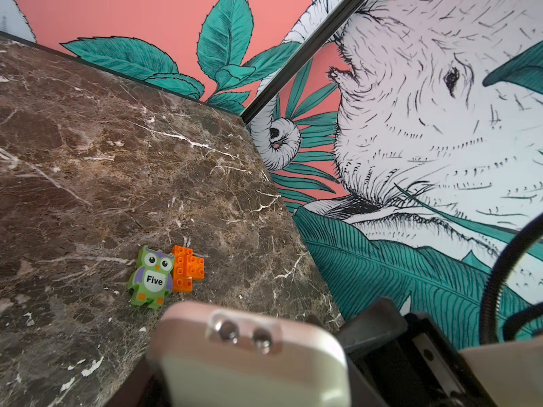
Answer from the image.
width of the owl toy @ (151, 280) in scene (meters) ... 0.054
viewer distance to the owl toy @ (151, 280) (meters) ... 0.302
